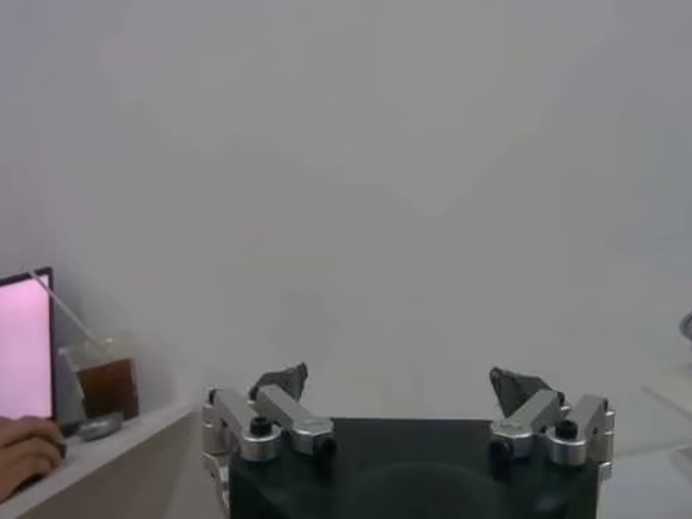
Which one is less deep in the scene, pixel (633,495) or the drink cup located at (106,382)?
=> It's pixel (633,495).
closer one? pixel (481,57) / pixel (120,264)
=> Pixel (481,57) sits closer.
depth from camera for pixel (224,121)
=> Maybe 714 mm.
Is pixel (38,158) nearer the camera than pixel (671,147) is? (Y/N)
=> N.
